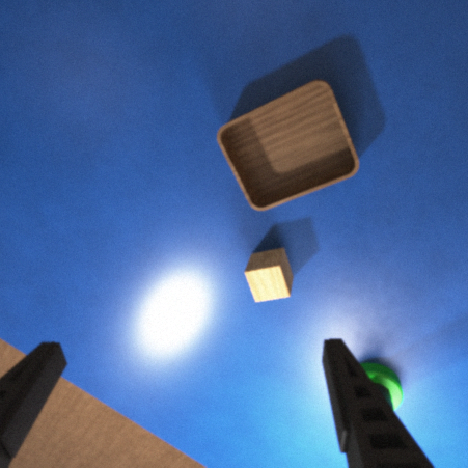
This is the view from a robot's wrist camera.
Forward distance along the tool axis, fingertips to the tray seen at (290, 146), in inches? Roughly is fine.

The gripper's remaining advance to be level with the tray seen at (290, 146) is 13 inches.

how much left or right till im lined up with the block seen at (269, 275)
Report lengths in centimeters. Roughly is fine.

The lateral shift required before the jaws line up with the block seen at (269, 275) is 4 centimeters to the right.

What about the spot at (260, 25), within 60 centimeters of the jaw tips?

Yes.

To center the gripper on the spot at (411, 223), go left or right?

To line up with the spot at (411, 223), the gripper must shift right.

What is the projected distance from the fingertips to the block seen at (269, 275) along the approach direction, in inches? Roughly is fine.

Along the gripper's pointing direction, the block seen at (269, 275) lies ahead of the fingertips by 11 inches.

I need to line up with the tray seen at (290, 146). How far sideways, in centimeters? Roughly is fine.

Lining my fingers up with the tray seen at (290, 146) takes a sideways move of 6 centimeters to the right.

